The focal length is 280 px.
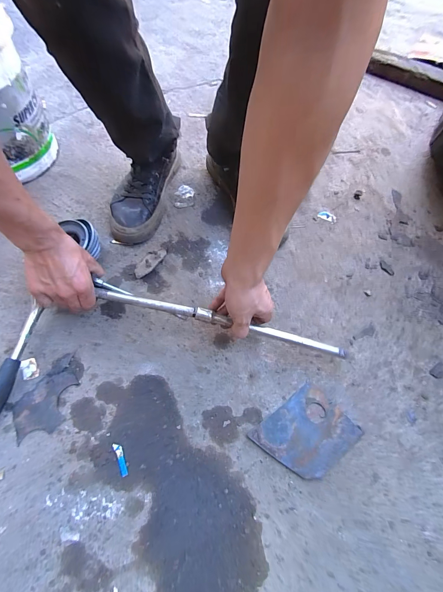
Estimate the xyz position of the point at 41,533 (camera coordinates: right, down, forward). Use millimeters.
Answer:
(-229, 301, 351)

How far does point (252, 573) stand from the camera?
1.121 feet

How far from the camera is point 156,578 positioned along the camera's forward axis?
1.103ft

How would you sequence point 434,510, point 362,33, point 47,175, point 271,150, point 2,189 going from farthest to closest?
point 47,175 > point 434,510 > point 2,189 > point 271,150 > point 362,33

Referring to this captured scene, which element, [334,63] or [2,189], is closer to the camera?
[334,63]

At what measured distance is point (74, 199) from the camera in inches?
24.83

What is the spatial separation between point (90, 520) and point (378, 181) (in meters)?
0.855

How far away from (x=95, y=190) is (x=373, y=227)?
0.622 meters

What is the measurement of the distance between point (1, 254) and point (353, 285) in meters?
0.696

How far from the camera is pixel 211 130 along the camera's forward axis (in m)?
0.528

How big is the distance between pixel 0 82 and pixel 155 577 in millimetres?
815

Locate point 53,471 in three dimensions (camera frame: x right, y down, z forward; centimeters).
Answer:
(-23.4, 24.4, 38.5)

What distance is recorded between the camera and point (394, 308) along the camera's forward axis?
52.7 cm

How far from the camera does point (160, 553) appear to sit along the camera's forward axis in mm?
347

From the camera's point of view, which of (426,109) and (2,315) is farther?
(426,109)

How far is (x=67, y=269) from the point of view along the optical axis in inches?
15.83

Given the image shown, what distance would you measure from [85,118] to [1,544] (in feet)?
2.988

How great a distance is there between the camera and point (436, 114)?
0.834 m

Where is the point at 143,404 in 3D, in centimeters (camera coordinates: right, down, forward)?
(-12.1, 16.6, 43.0)

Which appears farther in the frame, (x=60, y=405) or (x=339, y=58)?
(x=60, y=405)

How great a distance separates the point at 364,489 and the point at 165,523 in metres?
0.272

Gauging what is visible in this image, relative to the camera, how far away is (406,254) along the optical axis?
1.926 ft

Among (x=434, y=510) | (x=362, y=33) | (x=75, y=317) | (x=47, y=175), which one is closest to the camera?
(x=362, y=33)
